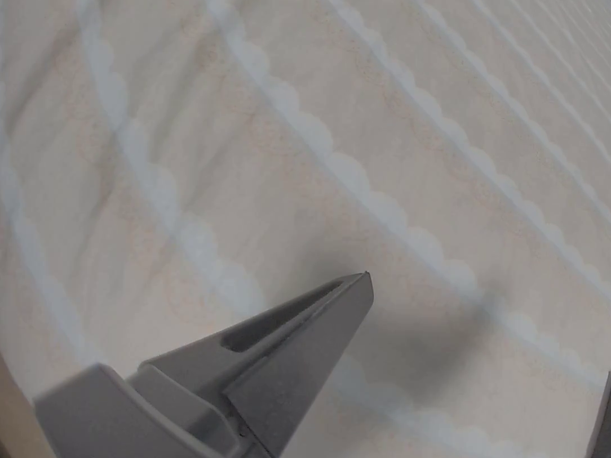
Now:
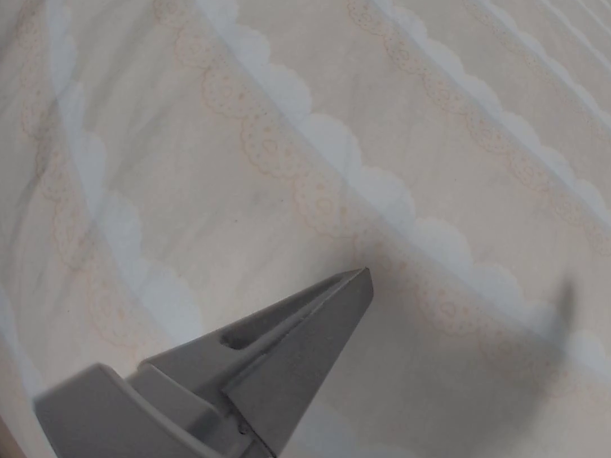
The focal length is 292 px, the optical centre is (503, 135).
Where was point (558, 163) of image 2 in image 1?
[509, 187]
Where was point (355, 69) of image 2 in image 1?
[363, 116]
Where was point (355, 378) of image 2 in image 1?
[366, 334]
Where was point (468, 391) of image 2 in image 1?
[439, 346]
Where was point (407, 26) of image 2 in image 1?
[400, 76]
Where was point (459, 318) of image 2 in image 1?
[433, 295]
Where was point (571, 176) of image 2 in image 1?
[519, 197]
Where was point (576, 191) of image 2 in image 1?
[522, 209]
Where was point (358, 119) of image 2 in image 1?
[367, 156]
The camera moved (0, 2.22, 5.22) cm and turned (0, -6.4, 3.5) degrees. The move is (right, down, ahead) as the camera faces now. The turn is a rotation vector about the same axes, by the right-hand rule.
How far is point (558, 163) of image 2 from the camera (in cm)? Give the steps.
In image 1: (509, 187)
Lens distortion: small
Without the rotation = (509, 187) rotated by (0, 6.4, -3.5) degrees = (545, 186)
Shift in y = 186 - 163 = 23 px
Pixels from centre = 186 - 135 = 51 px
Depth = (focal length * move down - pixels from centre * move ahead) / shift = (292 * 2.22 - 51 * 5.22) / 23 = (648.24 - 266.22) / 23 = 382.02 / 23 = 16.6 cm
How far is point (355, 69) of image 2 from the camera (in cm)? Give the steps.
In image 1: (363, 116)
Lens distortion: too large to triangulate
Depth: about 11.9 cm
